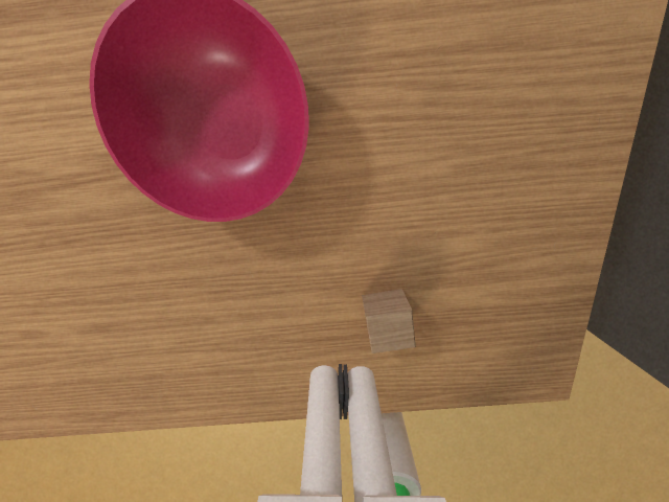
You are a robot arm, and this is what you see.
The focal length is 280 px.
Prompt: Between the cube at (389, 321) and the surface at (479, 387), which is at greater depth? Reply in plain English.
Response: Between the cube at (389, 321) and the surface at (479, 387), the more distant from the lens is the surface at (479, 387).

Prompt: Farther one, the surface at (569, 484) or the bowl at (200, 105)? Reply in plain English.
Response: Comparing how far the surface at (569, 484) and the bowl at (200, 105) are from the camera, the farther is the surface at (569, 484).

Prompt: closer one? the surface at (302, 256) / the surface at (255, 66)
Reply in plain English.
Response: Weighing the surface at (302, 256) against the surface at (255, 66) for camera distance, the nearer is the surface at (255, 66).

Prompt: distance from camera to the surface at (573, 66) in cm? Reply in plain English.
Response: The surface at (573, 66) has a depth from the camera of 23.6 cm.

